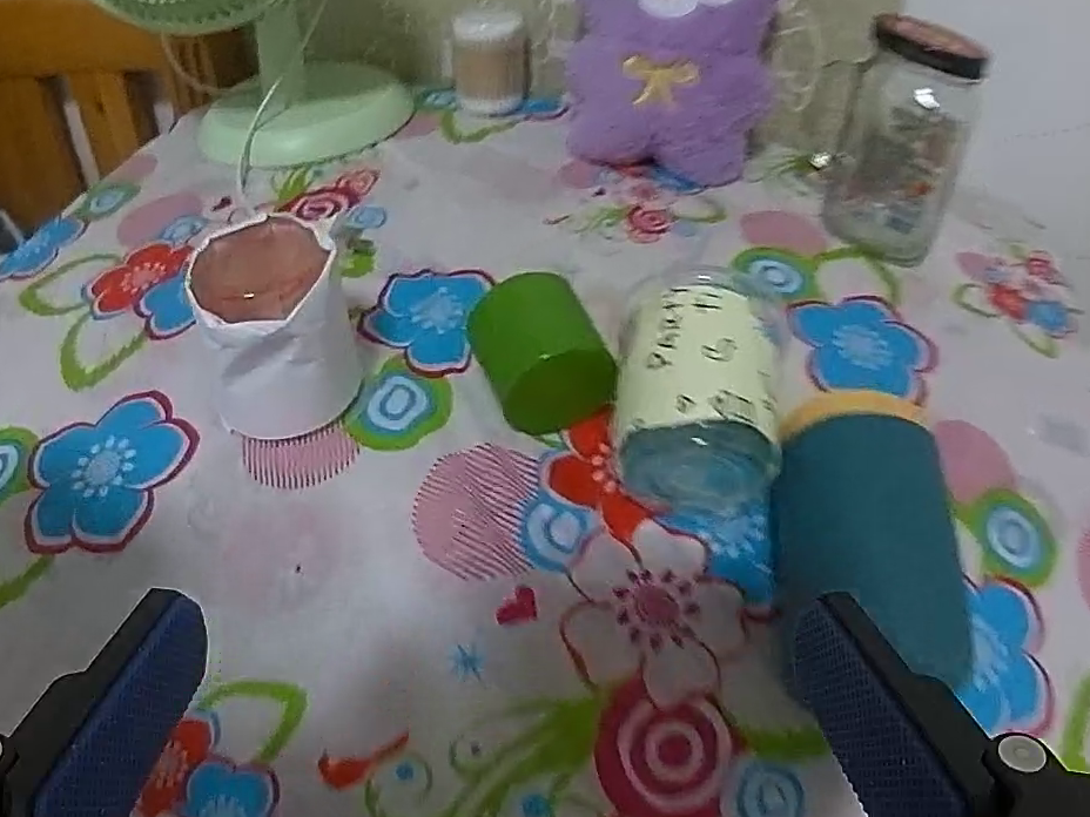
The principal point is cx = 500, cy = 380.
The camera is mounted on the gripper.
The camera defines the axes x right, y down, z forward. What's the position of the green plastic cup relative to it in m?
(0.017, -0.013, 0.270)

